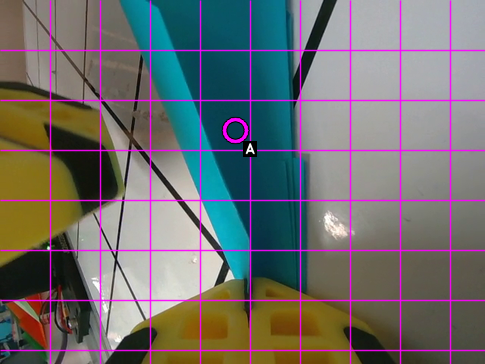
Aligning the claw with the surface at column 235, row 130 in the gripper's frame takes 4 millimetres left and 49 millimetres up.
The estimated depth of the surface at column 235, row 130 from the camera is 84 millimetres.
